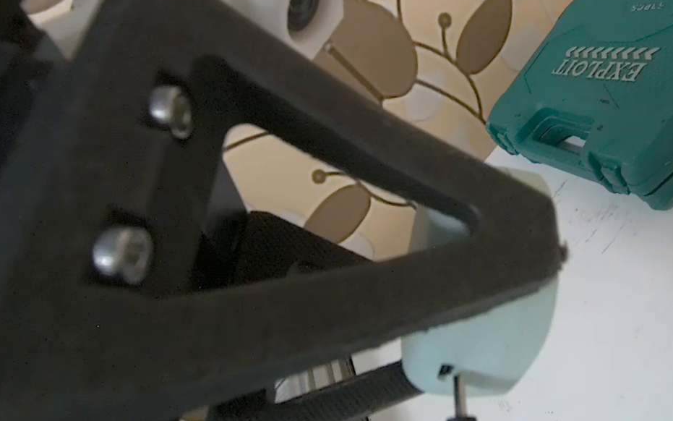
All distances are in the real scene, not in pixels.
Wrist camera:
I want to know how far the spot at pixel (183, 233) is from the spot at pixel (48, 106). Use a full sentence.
The spot at pixel (48, 106) lies at a distance from the spot at pixel (183, 233) of about 2.2 cm.
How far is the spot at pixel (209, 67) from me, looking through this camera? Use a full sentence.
Measured from the camera, the spot at pixel (209, 67) is 8.3 cm away.
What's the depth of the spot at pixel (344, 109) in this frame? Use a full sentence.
The distance between the lens and the spot at pixel (344, 109) is 8.4 cm.
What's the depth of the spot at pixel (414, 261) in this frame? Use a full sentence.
The camera is separated from the spot at pixel (414, 261) by 7.6 cm.
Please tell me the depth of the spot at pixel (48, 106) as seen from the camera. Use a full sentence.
From where the picture was taken, the spot at pixel (48, 106) is about 7.3 cm away.
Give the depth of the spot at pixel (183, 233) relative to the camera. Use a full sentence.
The photo places the spot at pixel (183, 233) at a depth of 8.1 cm.
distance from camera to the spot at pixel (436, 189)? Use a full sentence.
From the lens, the spot at pixel (436, 189) is about 8.1 cm away.
